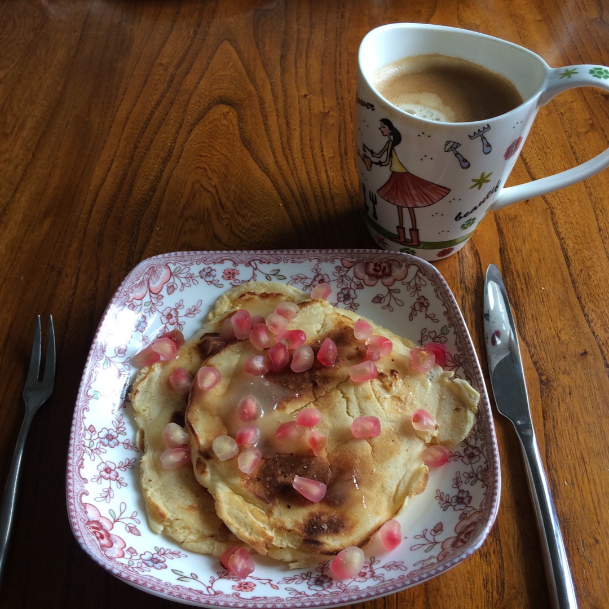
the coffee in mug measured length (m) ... 0.078
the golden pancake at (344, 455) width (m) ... 0.131
